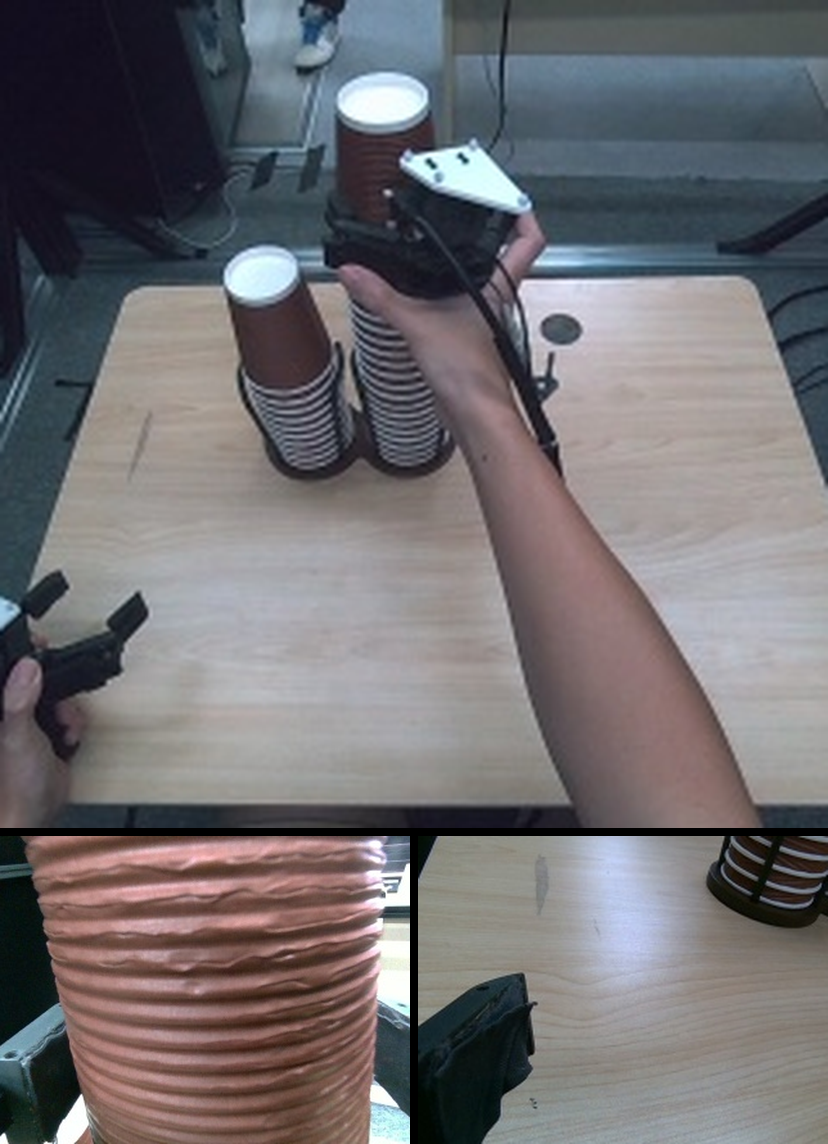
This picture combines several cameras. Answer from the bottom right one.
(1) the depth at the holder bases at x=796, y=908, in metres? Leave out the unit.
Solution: 0.27
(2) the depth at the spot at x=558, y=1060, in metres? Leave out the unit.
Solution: 0.15
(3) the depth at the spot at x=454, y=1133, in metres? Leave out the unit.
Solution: 0.07
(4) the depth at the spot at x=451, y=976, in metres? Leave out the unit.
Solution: 0.18
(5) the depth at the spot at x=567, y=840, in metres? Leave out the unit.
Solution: 0.33
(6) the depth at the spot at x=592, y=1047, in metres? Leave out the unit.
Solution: 0.16
